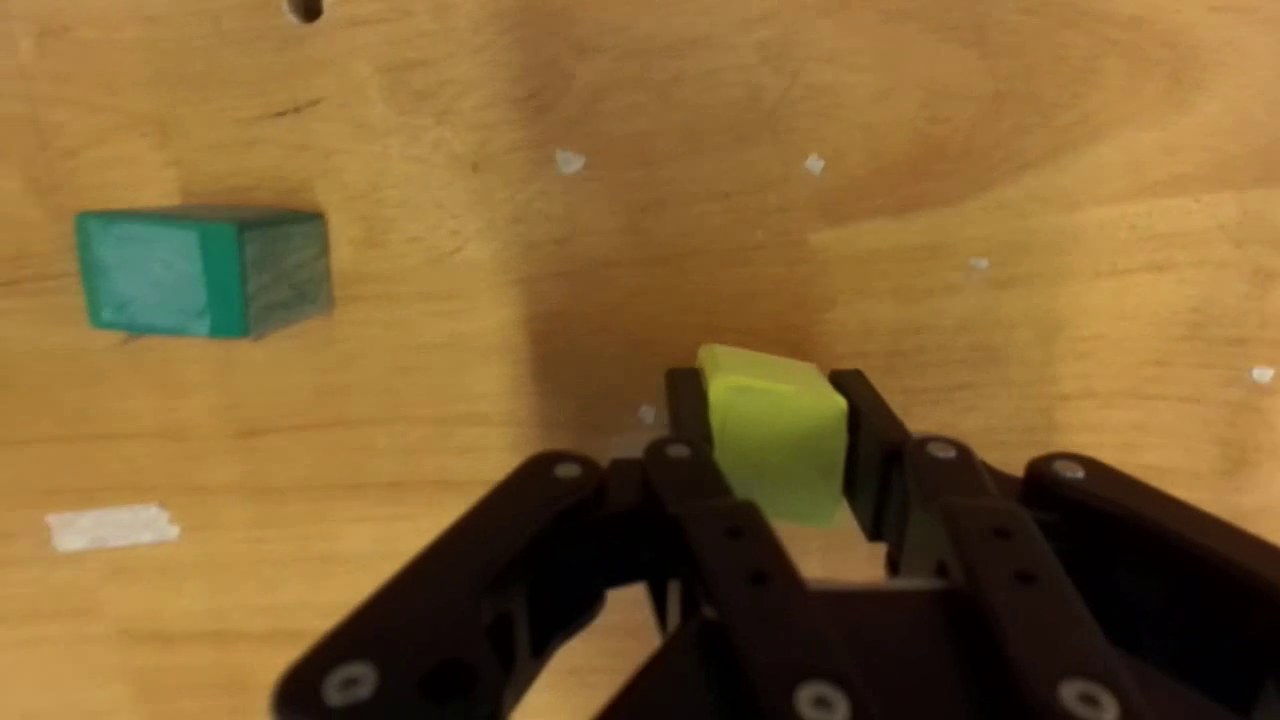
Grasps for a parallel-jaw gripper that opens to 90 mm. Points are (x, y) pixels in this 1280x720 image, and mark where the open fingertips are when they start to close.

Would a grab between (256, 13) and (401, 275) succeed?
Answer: No

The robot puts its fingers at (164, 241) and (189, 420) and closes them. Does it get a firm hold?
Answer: No

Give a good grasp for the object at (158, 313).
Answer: [[229, 163], [247, 352]]

